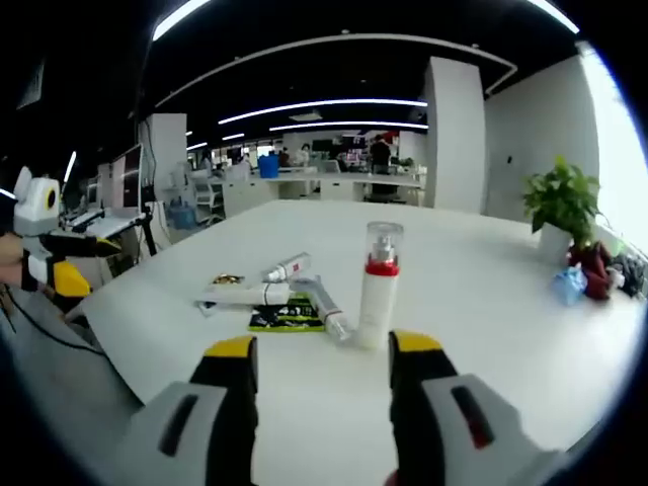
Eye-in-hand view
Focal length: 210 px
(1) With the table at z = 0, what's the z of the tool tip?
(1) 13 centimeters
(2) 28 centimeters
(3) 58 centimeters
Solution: (1)
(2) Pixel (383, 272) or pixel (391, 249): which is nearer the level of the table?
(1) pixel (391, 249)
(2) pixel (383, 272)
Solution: (2)
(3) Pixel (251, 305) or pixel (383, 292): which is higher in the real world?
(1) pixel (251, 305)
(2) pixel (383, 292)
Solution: (2)
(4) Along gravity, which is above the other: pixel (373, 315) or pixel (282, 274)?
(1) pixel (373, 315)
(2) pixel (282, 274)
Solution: (1)
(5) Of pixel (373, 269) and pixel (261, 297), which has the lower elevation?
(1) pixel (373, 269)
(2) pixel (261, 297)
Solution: (2)
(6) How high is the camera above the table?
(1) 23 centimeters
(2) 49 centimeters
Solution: (1)
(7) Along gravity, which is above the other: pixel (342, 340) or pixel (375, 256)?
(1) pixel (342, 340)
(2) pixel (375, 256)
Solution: (2)
